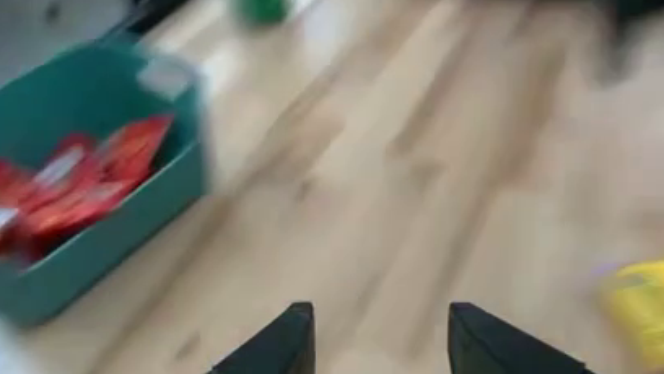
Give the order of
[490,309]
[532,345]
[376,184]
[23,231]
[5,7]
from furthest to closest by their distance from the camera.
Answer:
[5,7] → [376,184] → [23,231] → [490,309] → [532,345]

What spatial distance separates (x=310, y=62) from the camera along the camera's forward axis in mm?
510

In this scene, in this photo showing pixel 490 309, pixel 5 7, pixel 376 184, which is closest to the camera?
pixel 490 309

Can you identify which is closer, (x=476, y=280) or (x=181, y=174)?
(x=476, y=280)

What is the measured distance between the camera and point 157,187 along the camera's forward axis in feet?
1.131

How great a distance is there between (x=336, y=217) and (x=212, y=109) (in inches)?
6.85

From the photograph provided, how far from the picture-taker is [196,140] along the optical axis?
1.165 ft

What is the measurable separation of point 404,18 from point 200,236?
32.1cm

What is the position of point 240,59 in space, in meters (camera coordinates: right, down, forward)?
(-0.090, -0.124, 0.527)

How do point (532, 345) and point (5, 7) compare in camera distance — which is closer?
point (532, 345)

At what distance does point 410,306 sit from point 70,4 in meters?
2.905

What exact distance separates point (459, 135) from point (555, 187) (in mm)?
85

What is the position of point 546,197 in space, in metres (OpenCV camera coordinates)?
(0.147, 0.008, 0.362)

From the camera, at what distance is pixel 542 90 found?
44.7cm

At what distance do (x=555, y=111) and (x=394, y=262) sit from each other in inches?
7.80

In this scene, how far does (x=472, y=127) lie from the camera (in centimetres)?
42.2

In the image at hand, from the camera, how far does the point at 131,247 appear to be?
1.161ft

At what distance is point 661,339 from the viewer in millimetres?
261

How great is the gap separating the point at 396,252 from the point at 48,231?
0.219 metres

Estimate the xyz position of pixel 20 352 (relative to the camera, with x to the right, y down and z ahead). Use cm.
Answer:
(-19.1, 10.1, 31.5)

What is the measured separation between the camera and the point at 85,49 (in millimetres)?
411

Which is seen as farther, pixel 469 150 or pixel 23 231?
pixel 469 150

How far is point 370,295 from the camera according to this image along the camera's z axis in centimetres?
31.9
